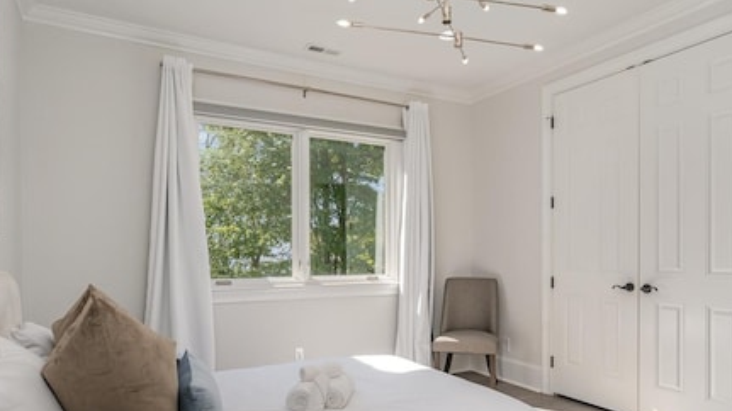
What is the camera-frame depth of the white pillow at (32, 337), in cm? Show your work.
Edge pixels: (11, 330), (50, 352)
Real size across the line of sight ≈ 16.3 cm
Size in the image = √((50 - 11)² + (352 - 330)²) = 45 px
Focal length ≈ 500 px
Depth = focal length · real size / size in the image = 500 · 16.3 / 45 = 181.1 cm
